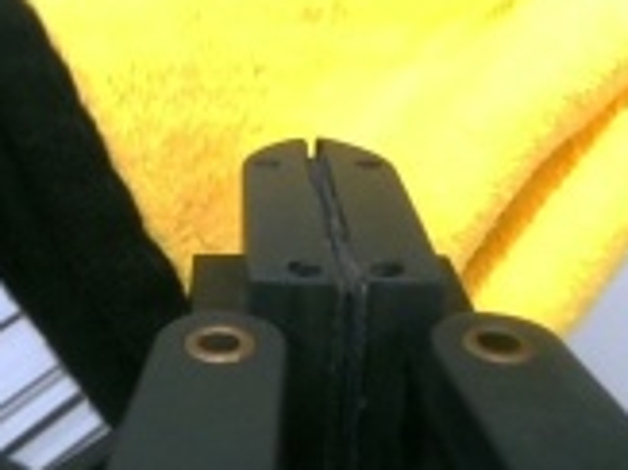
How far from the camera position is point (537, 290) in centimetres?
11.7

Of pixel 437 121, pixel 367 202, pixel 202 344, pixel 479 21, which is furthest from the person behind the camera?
pixel 479 21

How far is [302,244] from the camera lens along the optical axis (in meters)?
0.085

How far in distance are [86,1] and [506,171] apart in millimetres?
62

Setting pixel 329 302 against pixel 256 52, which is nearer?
pixel 329 302

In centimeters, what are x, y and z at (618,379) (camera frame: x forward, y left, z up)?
(40.7, -13.8, -6.5)

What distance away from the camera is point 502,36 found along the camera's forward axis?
135 mm

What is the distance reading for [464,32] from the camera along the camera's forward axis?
0.143 metres

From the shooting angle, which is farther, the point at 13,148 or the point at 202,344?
the point at 13,148

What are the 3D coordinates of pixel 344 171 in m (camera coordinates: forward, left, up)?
(0.100, -0.003, 0.008)

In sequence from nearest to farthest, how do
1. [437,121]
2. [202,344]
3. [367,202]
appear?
[202,344] < [367,202] < [437,121]

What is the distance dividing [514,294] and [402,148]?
0.025m

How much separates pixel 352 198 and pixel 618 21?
65 millimetres

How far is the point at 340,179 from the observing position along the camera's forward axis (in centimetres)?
9.8

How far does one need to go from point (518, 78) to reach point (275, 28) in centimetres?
3.7

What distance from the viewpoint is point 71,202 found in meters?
0.099

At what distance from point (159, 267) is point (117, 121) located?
0.020 meters

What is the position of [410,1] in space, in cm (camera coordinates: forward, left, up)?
(13.9, -1.6, 3.9)

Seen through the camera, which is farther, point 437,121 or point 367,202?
point 437,121

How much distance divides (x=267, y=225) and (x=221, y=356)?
2.2 cm

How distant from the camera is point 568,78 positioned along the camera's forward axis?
127 mm

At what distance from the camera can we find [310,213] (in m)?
0.092

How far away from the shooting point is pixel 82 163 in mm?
99
